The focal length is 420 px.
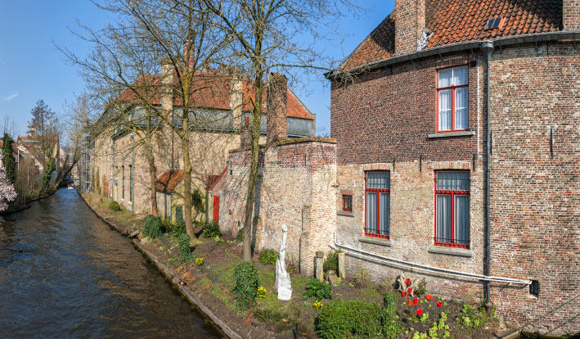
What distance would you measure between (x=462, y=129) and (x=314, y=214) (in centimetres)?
481

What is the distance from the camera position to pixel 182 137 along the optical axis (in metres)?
17.2

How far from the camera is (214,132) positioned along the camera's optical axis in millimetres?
24004

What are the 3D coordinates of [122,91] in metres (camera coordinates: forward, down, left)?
(18.05, -3.51, 7.54)

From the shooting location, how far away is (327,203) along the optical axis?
1360cm

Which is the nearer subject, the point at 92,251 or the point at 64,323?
the point at 64,323

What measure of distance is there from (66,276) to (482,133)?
14676 millimetres

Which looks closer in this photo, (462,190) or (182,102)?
(462,190)

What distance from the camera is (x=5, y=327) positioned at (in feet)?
35.3

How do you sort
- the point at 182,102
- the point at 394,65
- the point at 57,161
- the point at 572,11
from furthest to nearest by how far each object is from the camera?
the point at 57,161
the point at 182,102
the point at 394,65
the point at 572,11

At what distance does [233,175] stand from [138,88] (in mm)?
6566

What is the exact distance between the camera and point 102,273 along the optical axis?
15.9 meters

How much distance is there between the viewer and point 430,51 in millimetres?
11023

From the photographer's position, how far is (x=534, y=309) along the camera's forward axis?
34.0 ft

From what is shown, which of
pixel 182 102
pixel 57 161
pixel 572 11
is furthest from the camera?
pixel 57 161

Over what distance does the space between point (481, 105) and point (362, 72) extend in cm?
369

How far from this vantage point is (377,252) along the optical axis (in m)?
12.7

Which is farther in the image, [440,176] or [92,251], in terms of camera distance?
[92,251]

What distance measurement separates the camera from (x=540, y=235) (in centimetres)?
1021

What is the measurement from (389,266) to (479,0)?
7.81 m

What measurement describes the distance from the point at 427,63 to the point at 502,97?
2.04 m

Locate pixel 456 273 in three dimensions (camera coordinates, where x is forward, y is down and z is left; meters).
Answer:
(11.00, 2.49, -4.02)

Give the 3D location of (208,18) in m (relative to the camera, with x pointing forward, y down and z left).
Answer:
(12.67, -4.73, 2.57)
